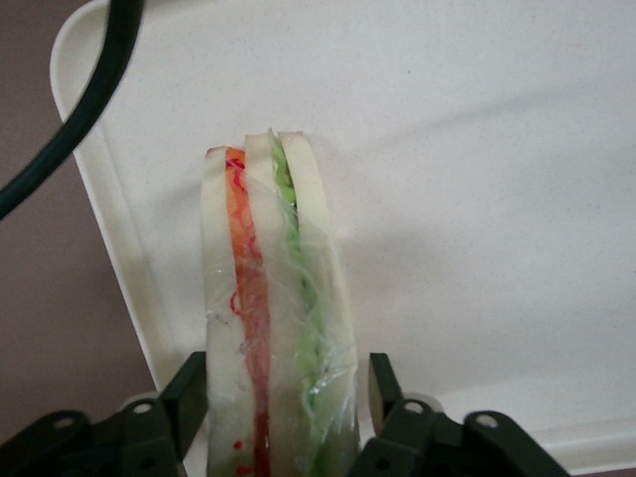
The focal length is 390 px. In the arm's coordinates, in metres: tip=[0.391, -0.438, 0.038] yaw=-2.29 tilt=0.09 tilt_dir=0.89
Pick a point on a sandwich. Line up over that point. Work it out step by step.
Sandwich: pixel (268, 298)
Where the gripper would land: (292, 367)
Gap right in the image: about -0.002 m
Gap up in the image: about 0.039 m
Image right, in the arm's axes = (cos(yaw), sin(yaw)) = (cos(-2.29), sin(-2.29)) = (-0.659, -0.752)
Image up, in the arm's axes = (-sin(yaw), cos(yaw)) = (0.752, -0.659)
Move = gap right * image right + gap up * image up = -0.002 * (-0.659, -0.752) + 0.039 * (0.752, -0.659) = (0.031, -0.024) m
New position = tip + move = (0.391, -0.438) + (0.031, -0.024) = (0.422, -0.462) m
Length of the move = sqrt(0.031^2 + (-0.024)^2) = 0.039 m
Lined up before moving (within 0.02 m)? 0.039 >= 0.02, so no
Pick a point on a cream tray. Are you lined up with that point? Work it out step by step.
Cream tray: pixel (478, 149)
Where the gripper would land: (292, 367)
Gap right in the image: about 0.083 m
Gap up in the image: about 0.091 m
Image right, in the arm's axes = (cos(yaw), sin(yaw)) = (cos(-2.29), sin(-2.29)) = (-0.659, -0.752)
Image up, in the arm's axes = (-sin(yaw), cos(yaw)) = (0.752, -0.659)
Move = gap right * image right + gap up * image up = 0.083 * (-0.659, -0.752) + 0.091 * (0.752, -0.659) = (0.014, -0.122) m
New position = tip + move = (0.391, -0.438) + (0.014, -0.122) = (0.405, -0.560) m
Length of the move = sqrt(0.014^2 + (-0.122)^2) = 0.123 m
Lined up (within 0.02 m)? 0.123 >= 0.02, so no
